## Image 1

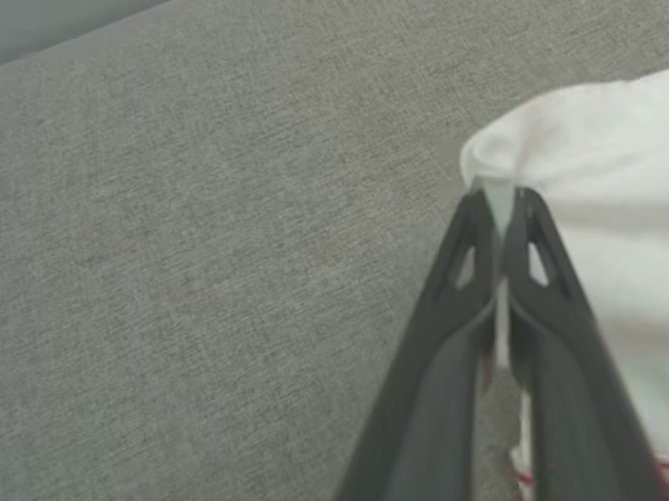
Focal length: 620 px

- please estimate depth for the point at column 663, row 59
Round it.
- approximately 21 centimeters
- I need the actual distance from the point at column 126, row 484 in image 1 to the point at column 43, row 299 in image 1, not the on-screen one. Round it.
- approximately 7 centimeters
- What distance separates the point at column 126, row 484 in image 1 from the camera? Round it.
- approximately 20 centimeters
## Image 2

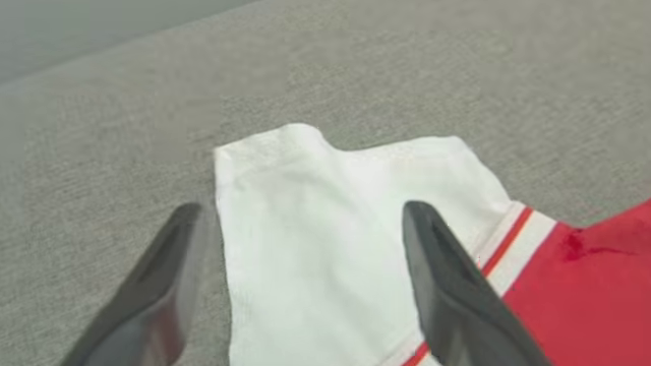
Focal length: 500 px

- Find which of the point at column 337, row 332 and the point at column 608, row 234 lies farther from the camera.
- the point at column 608, row 234
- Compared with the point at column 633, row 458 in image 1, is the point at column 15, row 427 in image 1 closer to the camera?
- no
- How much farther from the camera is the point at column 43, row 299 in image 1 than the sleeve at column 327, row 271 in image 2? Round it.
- 4 centimeters
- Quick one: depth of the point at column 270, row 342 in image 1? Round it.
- approximately 21 centimeters
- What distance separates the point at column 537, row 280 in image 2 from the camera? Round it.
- approximately 21 centimeters
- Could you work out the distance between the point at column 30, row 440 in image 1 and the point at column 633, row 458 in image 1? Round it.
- approximately 20 centimeters
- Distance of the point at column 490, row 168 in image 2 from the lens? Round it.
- approximately 24 centimeters
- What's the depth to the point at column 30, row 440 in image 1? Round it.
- approximately 21 centimeters
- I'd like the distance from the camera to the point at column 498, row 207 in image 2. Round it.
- approximately 22 centimeters
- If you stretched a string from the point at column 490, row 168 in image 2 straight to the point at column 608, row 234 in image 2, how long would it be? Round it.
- approximately 6 centimeters
